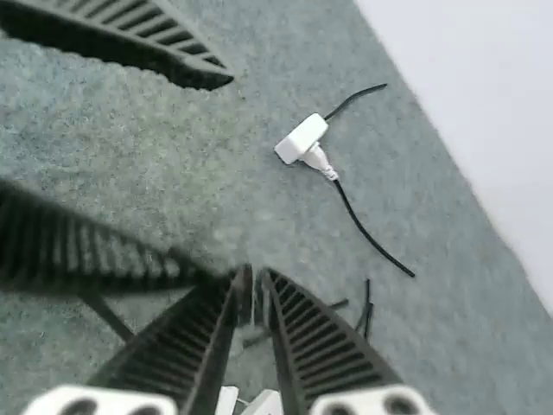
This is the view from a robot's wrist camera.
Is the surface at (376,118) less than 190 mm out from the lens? No
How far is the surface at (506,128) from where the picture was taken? 407 mm
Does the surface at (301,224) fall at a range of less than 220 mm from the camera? No
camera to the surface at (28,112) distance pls 271 mm
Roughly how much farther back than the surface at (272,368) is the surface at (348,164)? 93 mm
